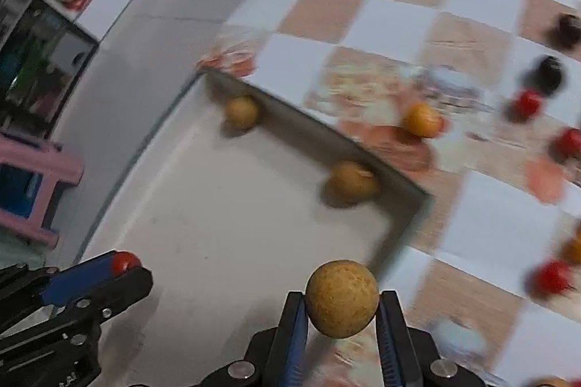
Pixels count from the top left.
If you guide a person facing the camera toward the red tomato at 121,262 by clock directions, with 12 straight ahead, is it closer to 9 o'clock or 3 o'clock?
3 o'clock.
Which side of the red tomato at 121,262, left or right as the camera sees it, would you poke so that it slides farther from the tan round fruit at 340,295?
Right.
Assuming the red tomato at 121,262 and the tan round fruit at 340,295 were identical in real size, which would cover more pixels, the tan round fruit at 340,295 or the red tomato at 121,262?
The tan round fruit.
